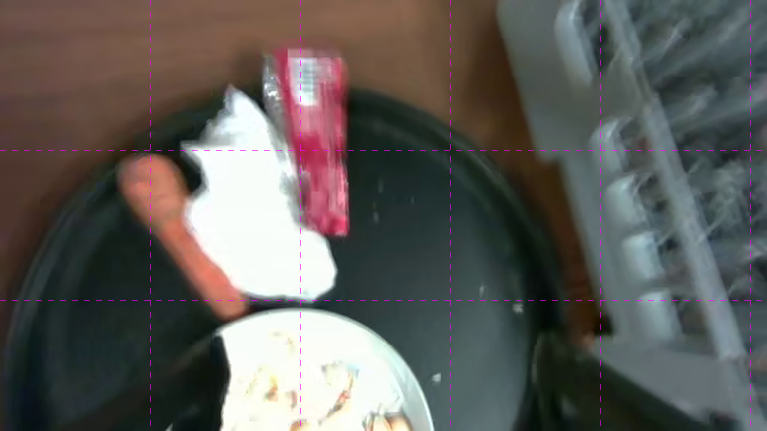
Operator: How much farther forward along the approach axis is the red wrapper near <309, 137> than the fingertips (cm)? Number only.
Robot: 20.6
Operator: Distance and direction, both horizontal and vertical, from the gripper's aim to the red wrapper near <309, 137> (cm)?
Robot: left 5.4; up 0.0
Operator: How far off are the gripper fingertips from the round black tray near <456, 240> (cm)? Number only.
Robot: 22.5
